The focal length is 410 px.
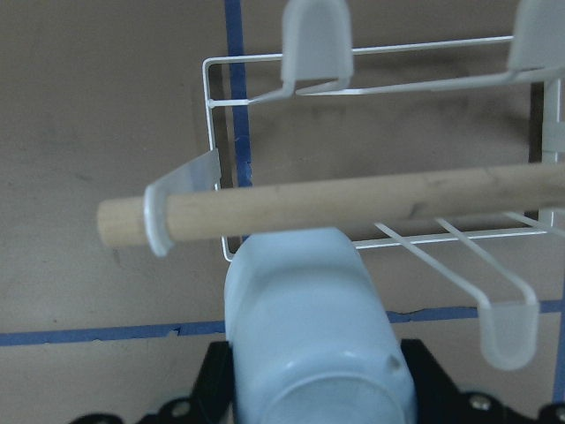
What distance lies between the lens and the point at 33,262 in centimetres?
28.6

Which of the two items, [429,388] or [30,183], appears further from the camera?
[30,183]

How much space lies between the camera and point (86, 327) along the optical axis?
297mm

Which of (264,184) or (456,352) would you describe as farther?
(456,352)

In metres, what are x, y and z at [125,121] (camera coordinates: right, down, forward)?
(-0.104, -0.060, 0.270)

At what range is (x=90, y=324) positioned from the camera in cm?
29.7

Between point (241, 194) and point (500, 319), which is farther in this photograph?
point (500, 319)

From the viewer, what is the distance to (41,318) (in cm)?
29.4

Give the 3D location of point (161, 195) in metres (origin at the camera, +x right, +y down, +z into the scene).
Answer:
(-0.032, -0.004, 0.108)

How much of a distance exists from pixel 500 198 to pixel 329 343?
63mm

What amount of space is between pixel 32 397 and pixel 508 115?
1.311 ft

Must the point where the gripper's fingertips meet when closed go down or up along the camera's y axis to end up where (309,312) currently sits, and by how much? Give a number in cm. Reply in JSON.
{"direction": "up", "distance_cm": 2.5}

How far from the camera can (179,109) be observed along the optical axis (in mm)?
269

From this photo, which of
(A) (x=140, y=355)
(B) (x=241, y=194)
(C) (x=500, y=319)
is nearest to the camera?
(B) (x=241, y=194)

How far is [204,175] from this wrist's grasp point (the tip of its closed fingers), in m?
0.105

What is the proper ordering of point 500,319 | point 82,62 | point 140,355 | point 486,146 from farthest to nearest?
point 140,355 > point 486,146 > point 82,62 > point 500,319

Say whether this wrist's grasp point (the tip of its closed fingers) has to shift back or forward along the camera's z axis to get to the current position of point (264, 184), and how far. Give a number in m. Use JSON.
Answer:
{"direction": "forward", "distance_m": 0.120}

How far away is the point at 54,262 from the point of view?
11.29 inches

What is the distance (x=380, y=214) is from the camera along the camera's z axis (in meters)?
0.109

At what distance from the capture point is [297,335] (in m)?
0.128

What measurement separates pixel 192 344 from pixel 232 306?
6.32 inches

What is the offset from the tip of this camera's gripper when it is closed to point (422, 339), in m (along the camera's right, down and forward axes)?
(0.092, 0.039, 0.150)

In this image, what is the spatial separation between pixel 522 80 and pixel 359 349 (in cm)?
21.1

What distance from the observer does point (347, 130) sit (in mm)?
276

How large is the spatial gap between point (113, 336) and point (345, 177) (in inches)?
8.00

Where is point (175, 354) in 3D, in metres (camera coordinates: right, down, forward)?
(-0.081, 0.106, 0.304)

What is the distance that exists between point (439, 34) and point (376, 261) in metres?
0.158
